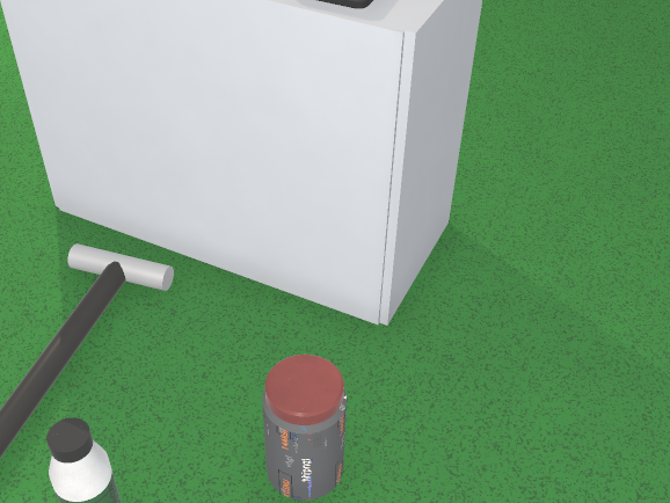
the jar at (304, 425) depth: 63.4 centimeters.
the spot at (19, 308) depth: 86.0 centimeters.
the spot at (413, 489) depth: 71.4 centimeters.
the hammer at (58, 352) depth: 78.7 centimeters.
